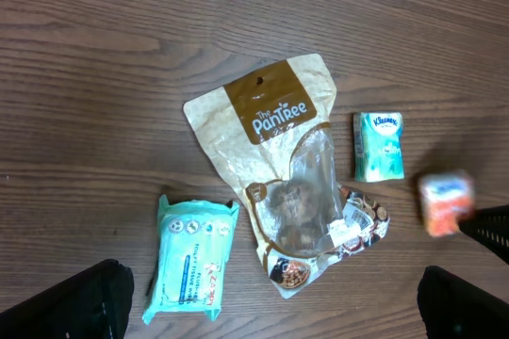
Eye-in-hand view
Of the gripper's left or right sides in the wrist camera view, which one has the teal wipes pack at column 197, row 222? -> left
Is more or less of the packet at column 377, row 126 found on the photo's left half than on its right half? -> less
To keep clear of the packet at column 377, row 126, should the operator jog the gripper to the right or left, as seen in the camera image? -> left
